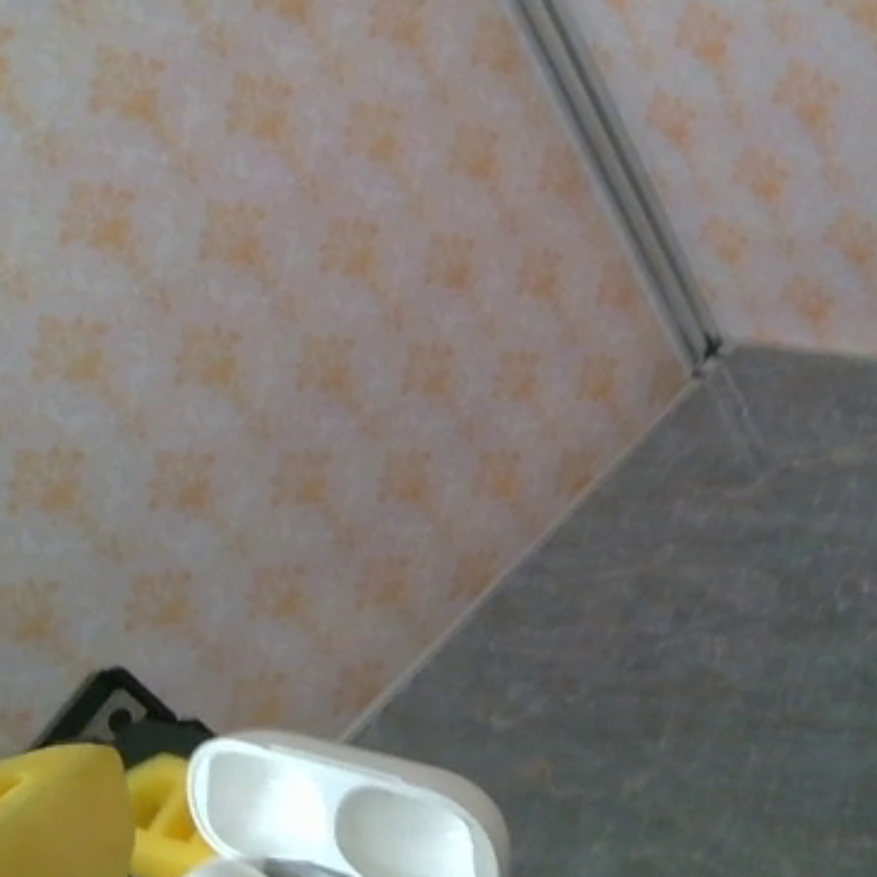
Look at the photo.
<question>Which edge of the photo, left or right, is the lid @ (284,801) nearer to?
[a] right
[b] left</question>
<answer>b</answer>
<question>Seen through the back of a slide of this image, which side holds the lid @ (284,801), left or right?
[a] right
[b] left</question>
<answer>a</answer>
